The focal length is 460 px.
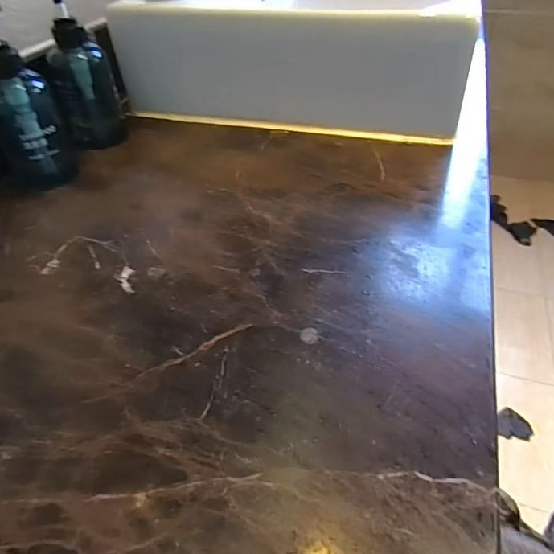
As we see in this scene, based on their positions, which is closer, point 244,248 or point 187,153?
point 244,248

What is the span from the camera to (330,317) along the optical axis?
32.1cm

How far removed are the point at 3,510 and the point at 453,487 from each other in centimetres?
22.6

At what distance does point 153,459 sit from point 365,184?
1.020ft

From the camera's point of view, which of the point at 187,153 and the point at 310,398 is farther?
the point at 187,153

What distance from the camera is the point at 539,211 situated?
4.420ft

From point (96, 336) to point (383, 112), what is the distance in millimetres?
380

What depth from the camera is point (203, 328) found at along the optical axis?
0.319 m

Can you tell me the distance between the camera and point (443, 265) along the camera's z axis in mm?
352

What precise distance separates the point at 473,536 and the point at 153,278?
0.872 ft

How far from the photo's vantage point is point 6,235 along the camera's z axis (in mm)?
411

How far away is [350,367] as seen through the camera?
0.290m

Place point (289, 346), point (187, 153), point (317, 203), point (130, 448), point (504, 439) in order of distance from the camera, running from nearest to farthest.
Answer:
point (130, 448) → point (289, 346) → point (317, 203) → point (187, 153) → point (504, 439)

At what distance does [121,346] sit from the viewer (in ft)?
1.019

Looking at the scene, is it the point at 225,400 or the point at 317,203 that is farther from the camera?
the point at 317,203

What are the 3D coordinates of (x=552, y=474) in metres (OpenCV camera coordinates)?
(0.514, 0.368, 0.858)

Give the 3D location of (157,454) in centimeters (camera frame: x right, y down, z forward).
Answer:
(-6.5, 9.7, 25.4)

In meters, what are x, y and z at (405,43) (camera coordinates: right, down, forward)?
(0.132, -0.239, 0.455)

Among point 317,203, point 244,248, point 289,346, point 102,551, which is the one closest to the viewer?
point 102,551

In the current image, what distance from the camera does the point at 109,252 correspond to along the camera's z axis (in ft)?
1.264

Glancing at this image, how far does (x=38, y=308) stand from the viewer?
341 millimetres

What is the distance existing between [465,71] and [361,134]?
12.3cm

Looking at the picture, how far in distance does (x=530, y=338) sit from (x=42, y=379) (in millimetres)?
1056
